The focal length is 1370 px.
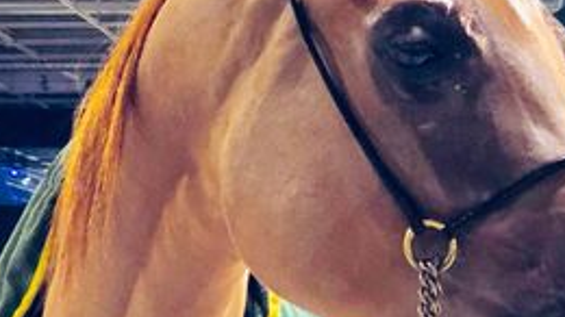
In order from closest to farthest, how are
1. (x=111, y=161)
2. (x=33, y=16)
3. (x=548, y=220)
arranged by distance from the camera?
(x=548, y=220) < (x=111, y=161) < (x=33, y=16)

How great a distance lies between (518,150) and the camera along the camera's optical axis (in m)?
1.12

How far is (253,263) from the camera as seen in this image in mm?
1271

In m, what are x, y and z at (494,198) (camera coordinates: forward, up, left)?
(1.11, -0.03, -0.17)

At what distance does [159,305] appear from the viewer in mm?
1447

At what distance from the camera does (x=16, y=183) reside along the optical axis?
2708 centimetres

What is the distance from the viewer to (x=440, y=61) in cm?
115

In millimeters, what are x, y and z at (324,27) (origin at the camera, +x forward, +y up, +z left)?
(1249, 121, -39)

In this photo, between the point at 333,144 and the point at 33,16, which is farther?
the point at 33,16

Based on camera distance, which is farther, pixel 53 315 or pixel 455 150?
pixel 53 315

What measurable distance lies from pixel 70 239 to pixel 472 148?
0.59m

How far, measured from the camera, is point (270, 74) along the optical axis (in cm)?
129

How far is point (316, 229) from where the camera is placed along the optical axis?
120 centimetres

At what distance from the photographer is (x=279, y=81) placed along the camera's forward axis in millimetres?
1277

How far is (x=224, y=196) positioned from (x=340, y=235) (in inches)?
6.1

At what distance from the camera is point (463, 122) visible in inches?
44.7

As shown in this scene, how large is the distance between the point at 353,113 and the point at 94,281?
1.45ft

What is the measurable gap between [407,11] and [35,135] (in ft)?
61.5

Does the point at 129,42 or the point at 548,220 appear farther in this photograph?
the point at 129,42

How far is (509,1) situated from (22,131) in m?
18.8

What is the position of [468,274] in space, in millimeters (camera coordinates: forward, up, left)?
(1129, -96, -153)

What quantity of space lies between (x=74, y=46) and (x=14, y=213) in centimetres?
589

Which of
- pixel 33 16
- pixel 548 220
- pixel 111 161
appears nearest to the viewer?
pixel 548 220
